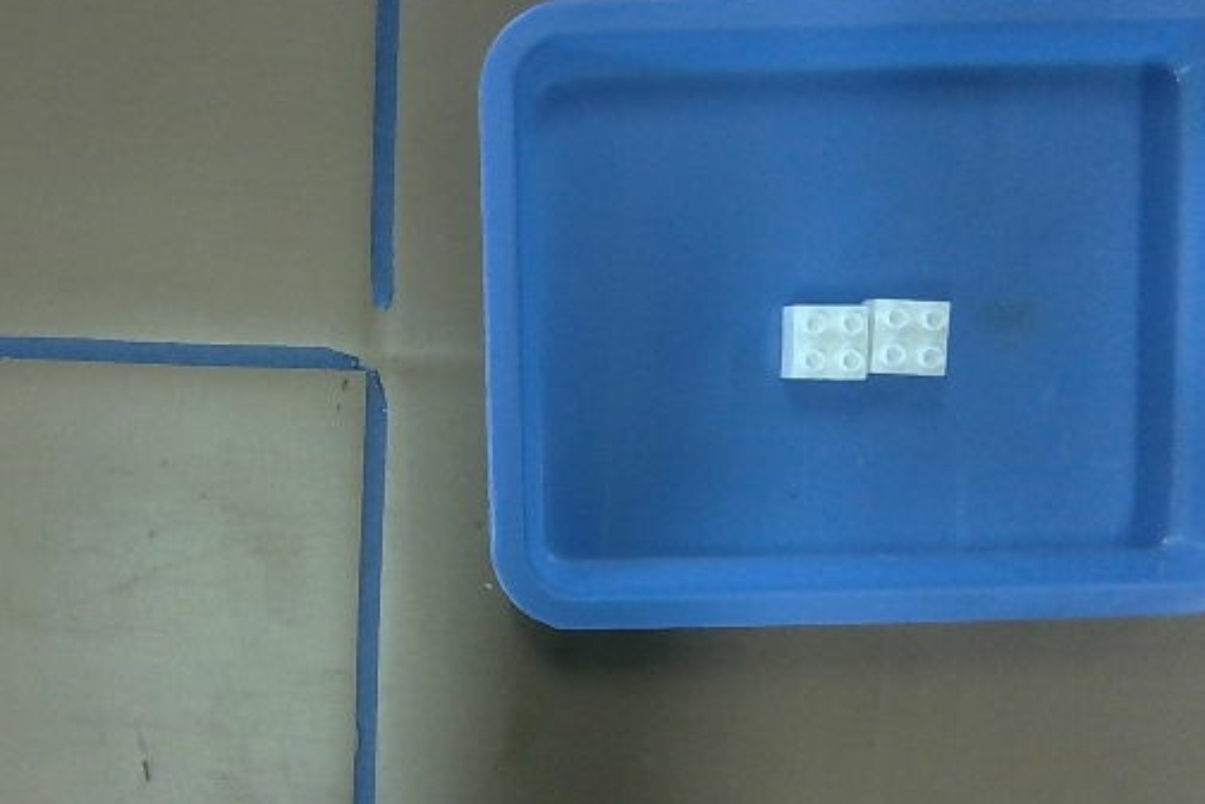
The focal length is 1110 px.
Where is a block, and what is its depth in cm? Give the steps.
Pixel: (823, 336)
Endpoints: (783, 342), (869, 342)
Span in pixels = 869 - 783 = 86 px
True span ≈ 3.7 cm
Distance = focal length · true span / span in pixels = 1110 · 3.7 / 86 = 47.8 cm
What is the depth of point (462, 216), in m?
0.49
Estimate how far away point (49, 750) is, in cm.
51.7
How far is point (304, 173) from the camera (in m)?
0.49
